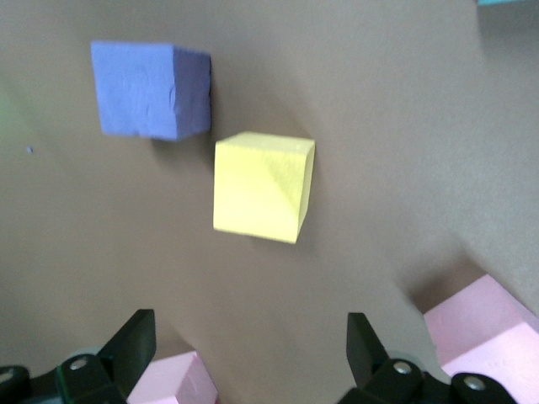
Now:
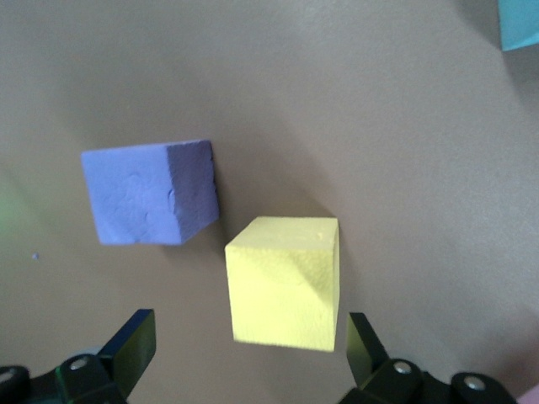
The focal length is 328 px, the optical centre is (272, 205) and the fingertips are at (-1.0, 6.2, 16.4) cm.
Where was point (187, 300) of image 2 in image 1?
[172, 202]
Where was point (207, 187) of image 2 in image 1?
[203, 97]
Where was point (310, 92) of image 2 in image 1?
[306, 19]
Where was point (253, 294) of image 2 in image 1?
[235, 187]
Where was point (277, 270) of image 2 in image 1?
[258, 167]
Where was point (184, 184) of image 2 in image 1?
[184, 86]
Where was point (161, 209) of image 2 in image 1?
[162, 105]
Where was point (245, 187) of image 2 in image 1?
[237, 102]
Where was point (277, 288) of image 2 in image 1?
[256, 183]
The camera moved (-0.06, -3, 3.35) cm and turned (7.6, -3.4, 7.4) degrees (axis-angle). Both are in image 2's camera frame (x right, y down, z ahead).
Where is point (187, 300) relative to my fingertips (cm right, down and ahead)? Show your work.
Match in image 1: (172, 202)
Lens distortion: small
With the camera's turn undone = (172, 202) rotated by (-7.6, 3.4, -7.4) degrees = (195, 257)
Shift in y = 257 - 300 = -43 px
Pixels from centre = 257 - 205 = 52 px
Depth = (focal length · move down - pixels from centre · move ahead) / shift = (328 · (-3) - 52 · 3.35) / (-43) = (-984 - 174.2) / (-43) = -1158.2 / (-43) = 26.9 cm
Right of the camera = (x - centre x) · depth / focal length = (187 - 272) · 26.9 / 328 = -7.0 cm
Down from the camera = (y - centre y) · depth / focal length = (300 - 205) · 26.9 / 328 = 7.8 cm
From the fingertips = (right, down, depth) - fingertips = (-7.0, 7.8, 26.9) - (-1.0, 6.2, 16.4) = (-6.0, 1.6, 10.5) cm
Between the fingers? no
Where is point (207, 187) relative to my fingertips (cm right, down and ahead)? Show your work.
Match in image 1: (203, 97)
Lens distortion: small
With the camera's turn undone = (203, 97) rotated by (-7.6, 3.4, -7.4) degrees = (215, 152)
Shift in y = 152 - 187 = -35 px
Pixels from centre = 152 - 205 = -53 px
Depth = (focal length · move down - pixels from centre · move ahead) / shift = (328 · (-3) - (-53) · 3.35) / (-35) = (-984 - (-177.55)) / (-35) = -806.45 / (-35) = 23.0 cm
Right of the camera = (x - centre x) · depth / focal length = (207 - 272) · 23.0 / 328 = -4.6 cm
Down from the camera = (y - centre y) · depth / focal length = (187 - 205) · 23.0 / 328 = -1.3 cm
From the fingertips = (right, down, depth) - fingertips = (-4.6, -1.3, 23.0) - (-1.0, 6.2, 16.4) = (-3.6, -7.5, 6.6) cm
Between the fingers? no
